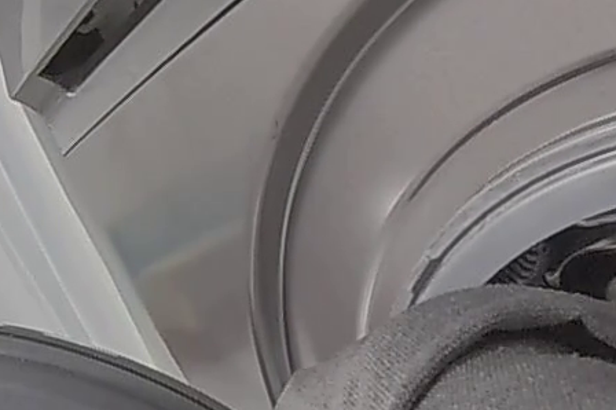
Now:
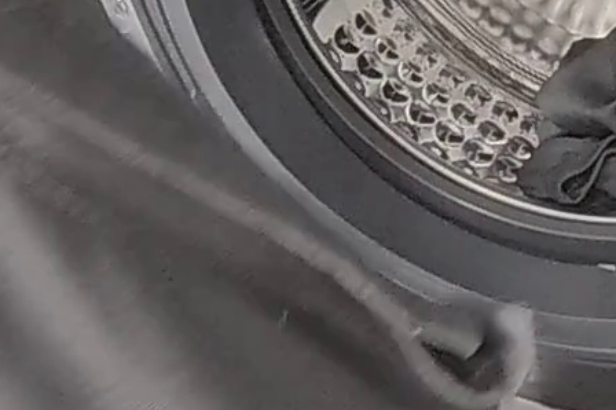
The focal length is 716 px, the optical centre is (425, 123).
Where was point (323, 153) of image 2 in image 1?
out of view
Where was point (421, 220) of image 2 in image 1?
out of view
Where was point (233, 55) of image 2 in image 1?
out of view
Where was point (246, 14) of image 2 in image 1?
out of view
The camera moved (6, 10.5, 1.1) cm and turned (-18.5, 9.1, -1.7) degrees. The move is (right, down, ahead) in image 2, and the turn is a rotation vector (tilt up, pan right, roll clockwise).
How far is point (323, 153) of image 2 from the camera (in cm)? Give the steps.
In image 1: out of view, so can't triangulate
Depth ~ 37.5 cm
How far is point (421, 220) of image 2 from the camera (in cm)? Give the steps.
In image 1: out of view, so can't triangulate
Depth ~ 38.2 cm
